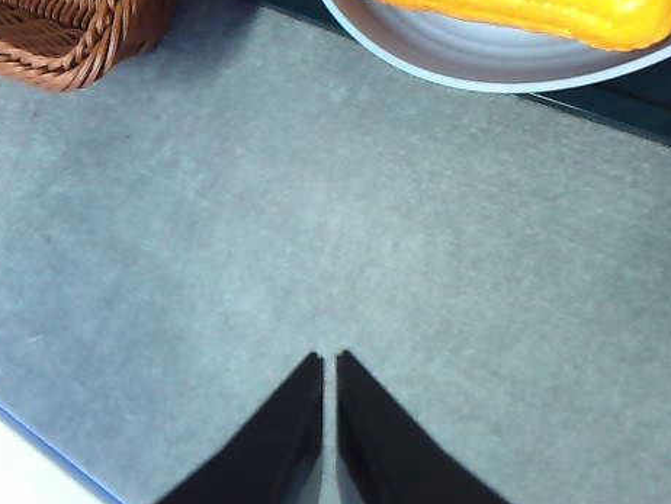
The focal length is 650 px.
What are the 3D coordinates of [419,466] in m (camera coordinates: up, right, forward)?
(-0.026, 0.010, 0.081)

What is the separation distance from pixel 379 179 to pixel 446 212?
3.2cm

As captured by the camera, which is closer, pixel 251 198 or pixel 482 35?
pixel 482 35

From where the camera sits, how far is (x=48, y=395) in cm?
33.6

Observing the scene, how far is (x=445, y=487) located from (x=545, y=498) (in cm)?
18.8

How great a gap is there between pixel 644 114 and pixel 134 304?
0.236 meters

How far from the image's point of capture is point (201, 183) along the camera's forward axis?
307mm

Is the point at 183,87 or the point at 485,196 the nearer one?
the point at 485,196

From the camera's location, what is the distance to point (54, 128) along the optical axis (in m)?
0.345

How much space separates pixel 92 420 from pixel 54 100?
16.7 centimetres

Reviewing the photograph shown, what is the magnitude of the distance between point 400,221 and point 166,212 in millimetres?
117

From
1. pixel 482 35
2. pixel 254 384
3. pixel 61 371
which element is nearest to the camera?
pixel 482 35

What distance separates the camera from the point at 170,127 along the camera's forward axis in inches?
12.40

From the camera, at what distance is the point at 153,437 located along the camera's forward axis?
0.310m

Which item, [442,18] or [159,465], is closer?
[442,18]

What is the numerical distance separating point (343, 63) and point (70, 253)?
17.1 cm

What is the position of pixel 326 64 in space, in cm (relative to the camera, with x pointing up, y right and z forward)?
(8.3, -0.4, 28.4)

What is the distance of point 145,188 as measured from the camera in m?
0.319

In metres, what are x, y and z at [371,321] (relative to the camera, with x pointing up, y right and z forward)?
(-0.029, 0.015, 0.271)

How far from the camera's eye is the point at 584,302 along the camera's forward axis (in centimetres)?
24.0

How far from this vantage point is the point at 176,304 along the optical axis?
30.8cm

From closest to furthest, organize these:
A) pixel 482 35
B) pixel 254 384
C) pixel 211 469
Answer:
pixel 211 469, pixel 482 35, pixel 254 384

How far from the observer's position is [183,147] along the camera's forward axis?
0.311 meters
